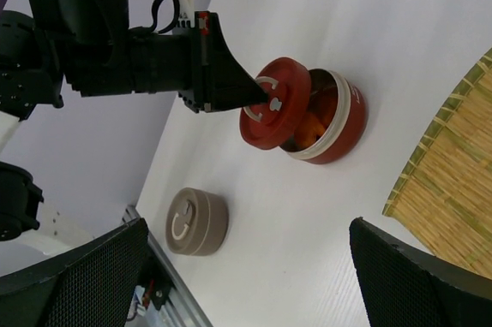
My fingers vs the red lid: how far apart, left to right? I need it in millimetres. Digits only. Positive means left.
-19
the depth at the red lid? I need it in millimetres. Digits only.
399
